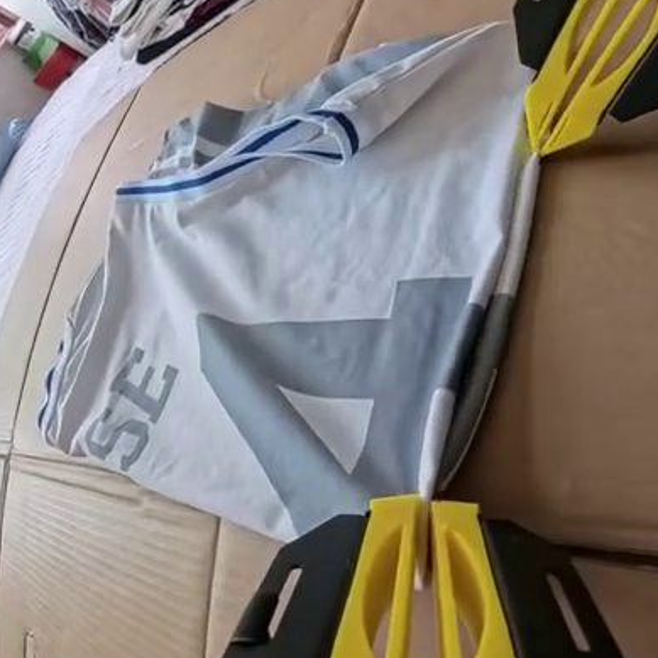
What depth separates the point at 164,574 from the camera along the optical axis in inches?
13.72

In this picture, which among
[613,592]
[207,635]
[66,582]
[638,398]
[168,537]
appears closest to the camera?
[613,592]

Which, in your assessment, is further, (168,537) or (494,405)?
(168,537)

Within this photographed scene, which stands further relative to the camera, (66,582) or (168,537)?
(66,582)

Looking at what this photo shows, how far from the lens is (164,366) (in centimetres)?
42.9

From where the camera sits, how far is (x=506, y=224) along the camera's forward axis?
0.277 metres

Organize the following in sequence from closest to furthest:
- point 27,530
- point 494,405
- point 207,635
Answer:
point 494,405 < point 207,635 < point 27,530

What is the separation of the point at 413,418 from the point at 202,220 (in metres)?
0.303

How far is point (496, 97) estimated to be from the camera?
328 mm

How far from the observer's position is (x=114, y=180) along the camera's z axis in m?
0.802

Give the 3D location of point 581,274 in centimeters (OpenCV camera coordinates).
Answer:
(13.8, -3.8, 24.9)

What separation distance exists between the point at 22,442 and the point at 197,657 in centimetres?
54.5

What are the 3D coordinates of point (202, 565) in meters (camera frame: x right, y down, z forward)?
(-0.102, 0.171, 0.325)

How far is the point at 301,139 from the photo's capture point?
1.273ft

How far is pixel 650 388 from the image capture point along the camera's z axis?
0.203 meters

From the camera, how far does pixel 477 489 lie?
0.231 metres

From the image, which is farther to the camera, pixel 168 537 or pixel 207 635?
pixel 168 537

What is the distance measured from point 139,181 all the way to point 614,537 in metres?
0.568

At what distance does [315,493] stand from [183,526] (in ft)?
0.487

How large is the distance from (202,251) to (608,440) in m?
0.373

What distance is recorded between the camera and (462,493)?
0.767 feet

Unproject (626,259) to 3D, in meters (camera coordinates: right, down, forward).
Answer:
(0.160, -0.049, 0.237)

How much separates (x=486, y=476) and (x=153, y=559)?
29.7 cm
